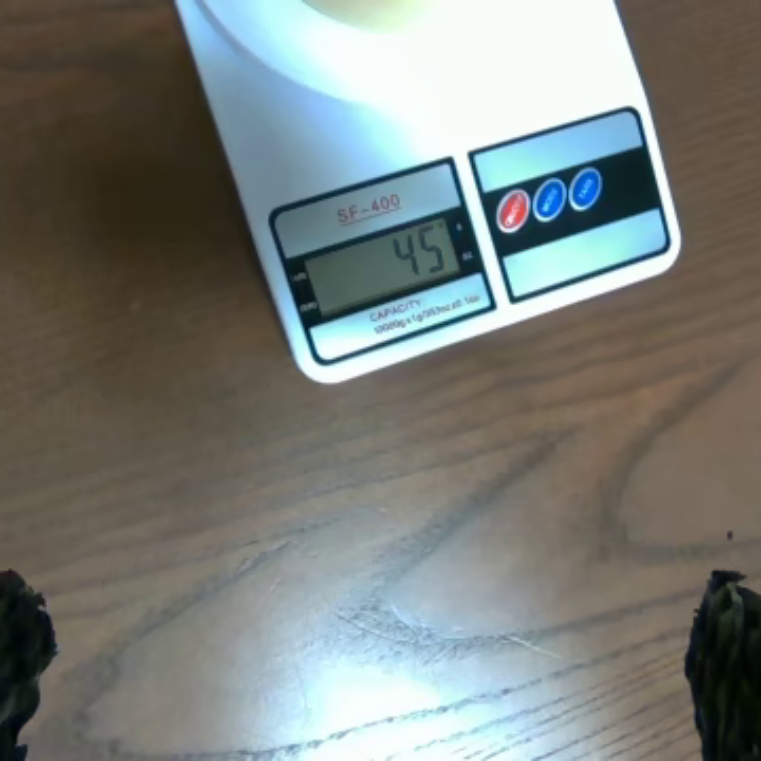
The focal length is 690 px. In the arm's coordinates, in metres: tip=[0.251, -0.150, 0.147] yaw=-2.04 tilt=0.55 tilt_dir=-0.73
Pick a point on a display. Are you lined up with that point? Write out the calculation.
Display: pixel (398, 263)
Spot straight below the gripper: (306, 505)
Error right in the image ≈ 0.030 m
Error up in the image ≈ 0.085 m
Image right, in the arm's axes = (cos(yaw), sin(yaw)) = (cos(-2.04), sin(-2.04)) = (-0.452, -0.892)
Image up, in the arm's axes = (-sin(yaw), cos(yaw)) = (0.892, -0.452)
Move = error right × image right + error up × image up = 0.030 × (-0.452, -0.892) + 0.085 × (0.892, -0.452) = (0.062, -0.065) m
Target = tip + move = (0.251, -0.150) + (0.062, -0.065) = (0.313, -0.215) m
Distance to move = √(0.062² + (-0.065)²) = 0.090 m
Lined up (within 0.02 m)? 0.090 ≥ 0.02, so no
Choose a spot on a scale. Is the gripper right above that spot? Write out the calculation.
Scale: pixel (440, 140)
Spot straight below the gripper: (306, 505)
Error right in the image ≈ 0.043 m
Error up in the image ≈ 0.127 m
Image right, in the arm's axes = (cos(yaw), sin(yaw)) = (cos(-2.04), sin(-2.04)) = (-0.452, -0.892)
Image up, in the arm's axes = (-sin(yaw), cos(yaw)) = (0.892, -0.452)
Move = error right × image right + error up × image up = 0.043 × (-0.452, -0.892) + 0.127 × (0.892, -0.452) = (0.094, -0.096) m
Target = tip + move = (0.251, -0.150) + (0.094, -0.096) = (0.345, -0.246) m
Distance to move = √(0.094² + (-0.096)²) = 0.134 m
Lined up (within 0.02 m)? 0.134 ≥ 0.02, so no
